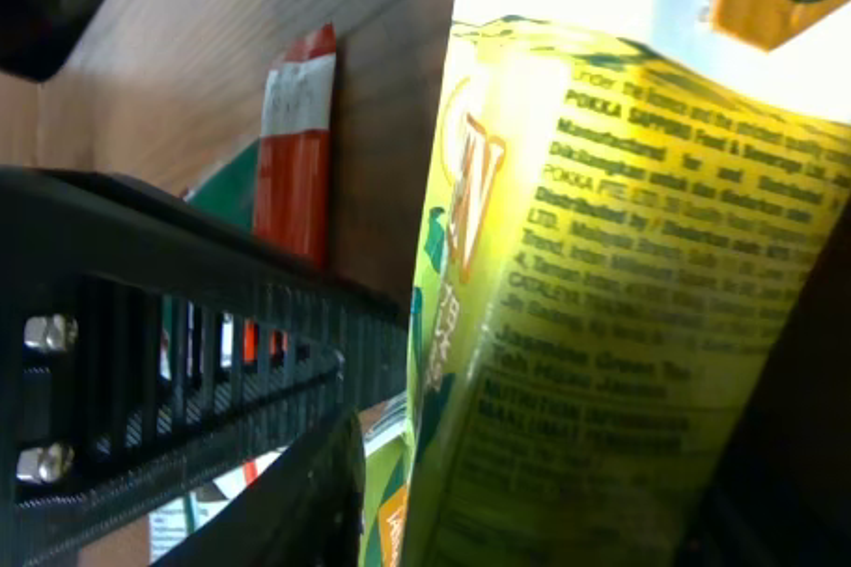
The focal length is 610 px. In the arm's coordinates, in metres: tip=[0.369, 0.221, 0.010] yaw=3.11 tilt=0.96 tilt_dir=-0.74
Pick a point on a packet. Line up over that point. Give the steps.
Packet: pixel (693, 28)
Where the gripper would land: (585, 431)
Error right in the picture ~ 0.047 m
Error up in the picture ~ 0.047 m
Picture right, in the arm's axes = (cos(yaw), sin(yaw)) = (cos(3.11), sin(3.11)) = (-1.000, 0.032)
Picture up, in the arm's axes = (-sin(yaw), cos(yaw)) = (-0.032, -1.000)
Move = error right * picture right + error up * picture up = 0.047 * (-1.000, 0.032) + 0.047 * (-0.032, -1.000) = (-0.049, -0.045) m
Goal = tip + move = (0.369, 0.221) + (-0.049, -0.045) = (0.320, 0.176) m
Distance to move = sqrt((-0.049)**2 + (-0.045)**2) = 0.067 m
Lined up before the move (within 0.02 m)? 0.067 >= 0.02, so no
